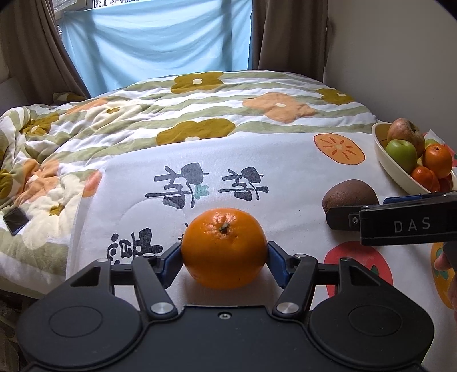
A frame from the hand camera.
<question>the orange how wide
Report lengths in mm.</question>
<answer>about 55 mm</answer>
<question>Of the kiwi and the orange, which sits deeper in the scene?</question>
<answer>the kiwi</answer>
<question>Of the two, the cloth and the flowered quilt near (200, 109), which is closest to the camera?</question>
<answer>the cloth</answer>
